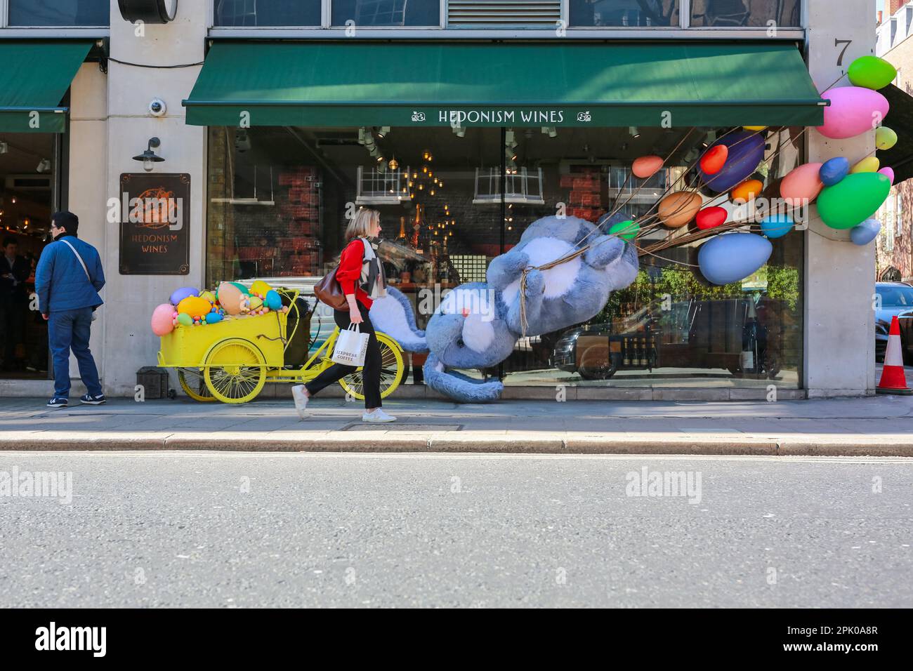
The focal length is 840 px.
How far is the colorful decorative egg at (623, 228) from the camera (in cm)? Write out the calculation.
Edge pixels: (609, 230), (640, 230)
Actual size ≈ 37.5 cm
Apparent size = 640 − 609 = 31 px
Distance from the camera = focal length × actual size ÷ apparent size = 840 × 37.5 ÷ 31 = 1016.1 cm
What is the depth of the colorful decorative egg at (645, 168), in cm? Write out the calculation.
Edge pixels: (631, 166), (663, 166)
Actual size ≈ 38.8 cm
Apparent size = 663 − 631 = 32 px
Distance from the camera = focal length × actual size ÷ apparent size = 840 × 38.8 ÷ 32 = 1018.5 cm
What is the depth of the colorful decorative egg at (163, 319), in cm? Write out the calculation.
Edge pixels: (163, 303), (163, 335)
Actual size ≈ 36.9 cm
Apparent size = 335 − 303 = 32 px
Distance from the camera = focal length × actual size ÷ apparent size = 840 × 36.9 ÷ 32 = 968.6 cm
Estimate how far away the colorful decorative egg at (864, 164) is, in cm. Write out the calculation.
Edge pixels: (850, 168), (879, 167)
Actual size ≈ 34.2 cm
Apparent size = √((879 − 850)² + (168 − 167)²) = 29 px
Distance from the camera = focal length × actual size ÷ apparent size = 840 × 34.2 ÷ 29 = 990.6 cm
